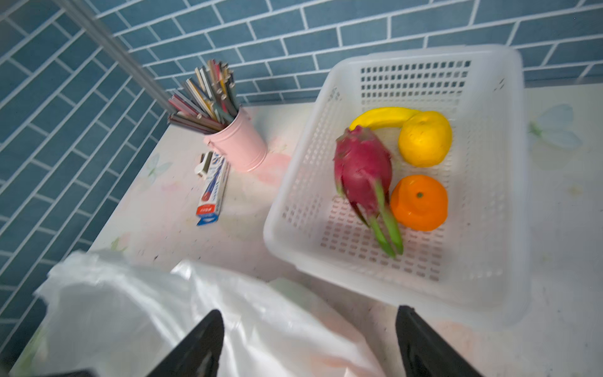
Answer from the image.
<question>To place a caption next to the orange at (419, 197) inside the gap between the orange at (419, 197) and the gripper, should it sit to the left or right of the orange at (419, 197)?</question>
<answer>Left</answer>
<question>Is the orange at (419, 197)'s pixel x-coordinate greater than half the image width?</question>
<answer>Yes</answer>
